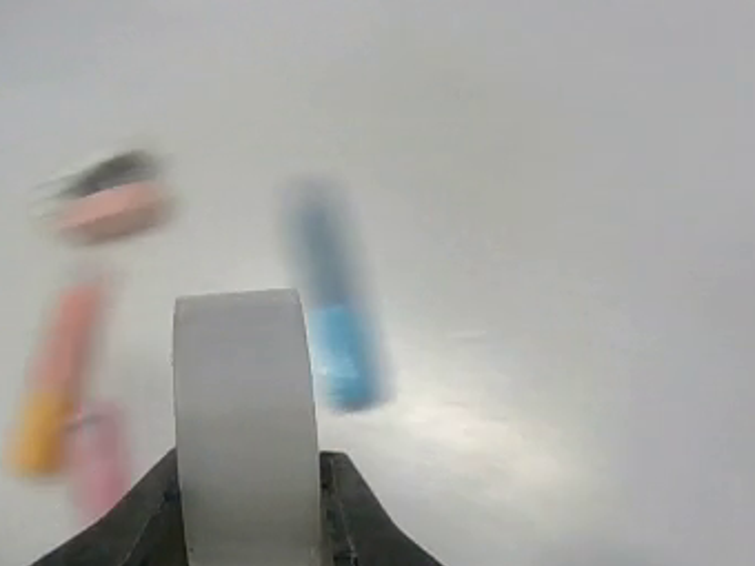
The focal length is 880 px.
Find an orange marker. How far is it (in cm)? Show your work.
Pixel: (58, 371)
Edge pixels: (29, 474), (85, 280)
Apparent size = √((85 − 29)² + (474 − 280)²) = 202 px
Real size ≈ 10.6 cm
Depth = focal length × real size ÷ apparent size = 880 × 10.6 ÷ 202 = 46.2 cm
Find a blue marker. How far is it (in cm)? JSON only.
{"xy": [340, 327], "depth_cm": 39.3}
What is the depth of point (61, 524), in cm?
44.8
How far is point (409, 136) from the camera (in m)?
0.42
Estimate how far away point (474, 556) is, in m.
0.36
